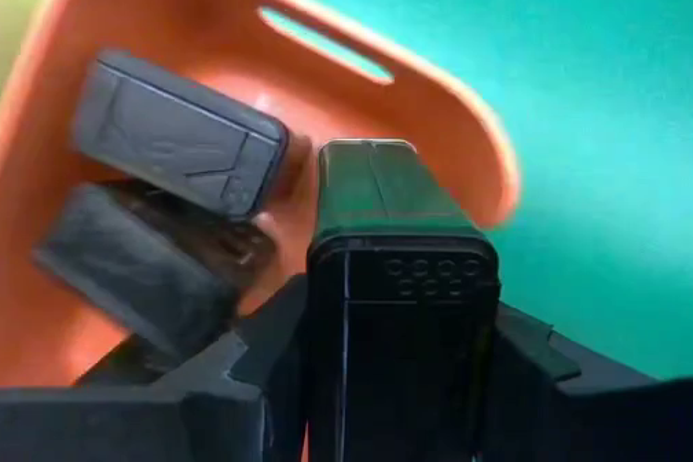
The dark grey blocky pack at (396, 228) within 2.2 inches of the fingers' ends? Yep
